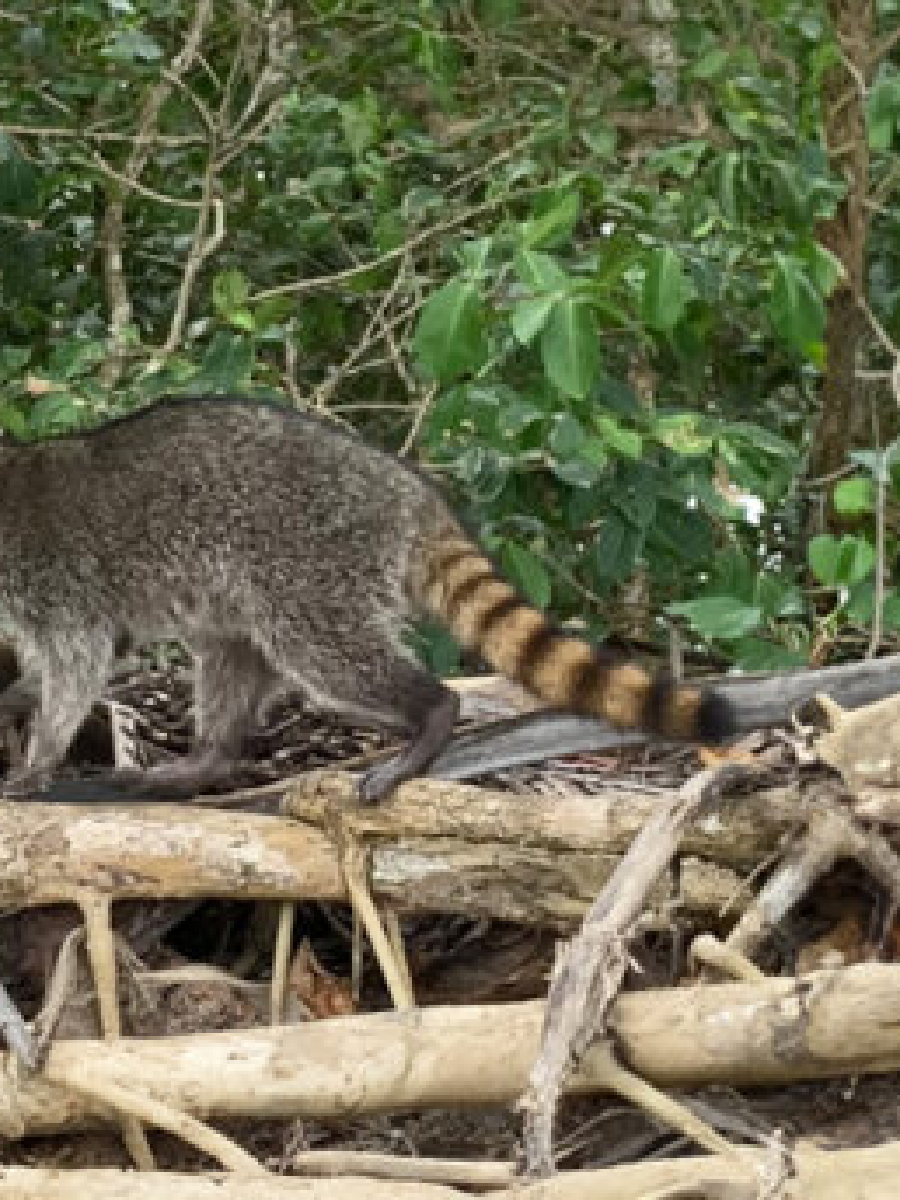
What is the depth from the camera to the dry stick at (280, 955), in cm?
421.1
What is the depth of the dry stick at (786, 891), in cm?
381.2
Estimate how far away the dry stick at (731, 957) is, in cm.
365.6
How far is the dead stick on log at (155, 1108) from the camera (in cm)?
368.0
